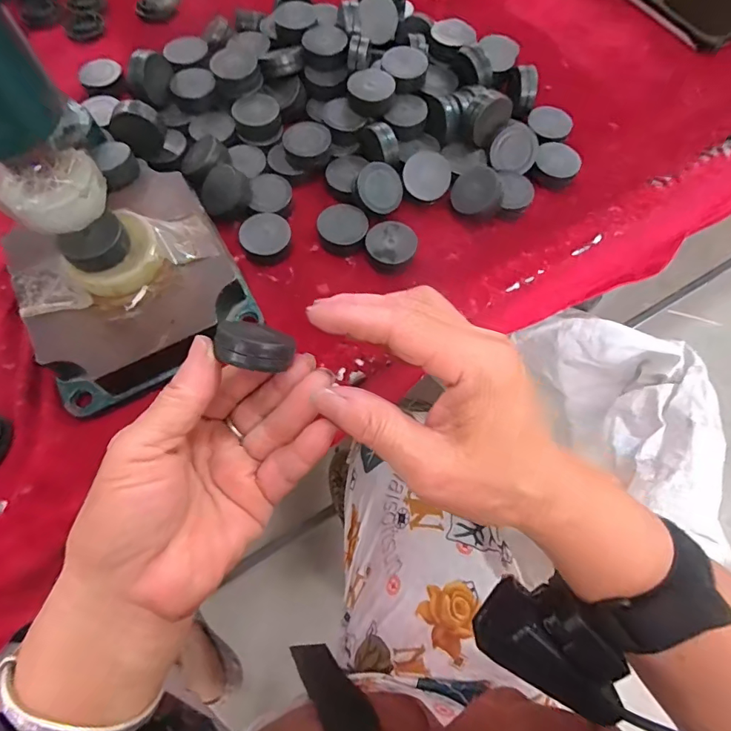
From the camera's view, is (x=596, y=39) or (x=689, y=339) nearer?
(x=596, y=39)

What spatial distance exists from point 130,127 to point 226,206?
87 millimetres

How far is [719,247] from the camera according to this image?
1.260 meters

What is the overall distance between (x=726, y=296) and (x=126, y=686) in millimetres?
1522

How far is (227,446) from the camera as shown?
216 millimetres

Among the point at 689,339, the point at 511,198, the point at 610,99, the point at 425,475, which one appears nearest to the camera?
the point at 425,475

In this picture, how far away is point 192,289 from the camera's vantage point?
0.260 m

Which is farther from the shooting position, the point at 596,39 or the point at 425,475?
the point at 596,39

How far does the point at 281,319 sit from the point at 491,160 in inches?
7.25

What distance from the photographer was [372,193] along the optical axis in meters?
0.300

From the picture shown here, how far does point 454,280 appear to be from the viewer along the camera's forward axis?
0.990 feet

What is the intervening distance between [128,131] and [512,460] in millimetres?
319

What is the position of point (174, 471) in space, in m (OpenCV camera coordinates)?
(-0.076, 0.042, 0.183)

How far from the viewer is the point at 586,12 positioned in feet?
1.394

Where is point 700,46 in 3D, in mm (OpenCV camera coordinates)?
(292, -278, 401)

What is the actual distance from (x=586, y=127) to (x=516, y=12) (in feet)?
0.509

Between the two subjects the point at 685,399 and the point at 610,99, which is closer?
the point at 610,99

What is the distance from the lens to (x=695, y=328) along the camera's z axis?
1192mm

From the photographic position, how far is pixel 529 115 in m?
0.343

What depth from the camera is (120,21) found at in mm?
402

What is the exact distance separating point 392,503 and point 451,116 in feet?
0.958

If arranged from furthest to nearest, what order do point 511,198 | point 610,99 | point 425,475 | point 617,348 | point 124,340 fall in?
point 617,348, point 610,99, point 511,198, point 124,340, point 425,475

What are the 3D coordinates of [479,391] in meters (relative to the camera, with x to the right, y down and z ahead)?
(0.043, 0.010, 0.172)
